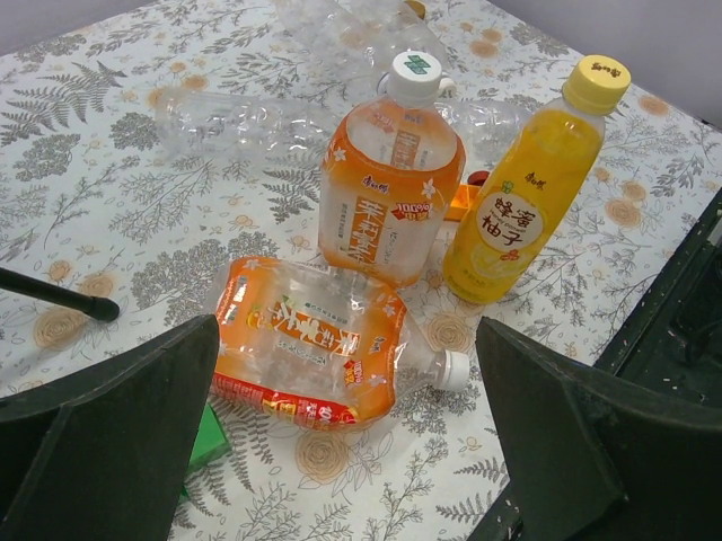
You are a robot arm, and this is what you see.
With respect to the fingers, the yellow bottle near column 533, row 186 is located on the right.
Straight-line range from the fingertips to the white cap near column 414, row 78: 16 cm.
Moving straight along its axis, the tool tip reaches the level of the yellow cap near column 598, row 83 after 14 cm.
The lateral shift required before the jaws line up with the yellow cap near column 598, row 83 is 13 cm to the right.
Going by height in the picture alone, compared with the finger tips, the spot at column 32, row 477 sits lower.
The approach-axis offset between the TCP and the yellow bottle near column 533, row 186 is 14 cm.
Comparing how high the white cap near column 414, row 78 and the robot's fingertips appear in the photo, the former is higher.
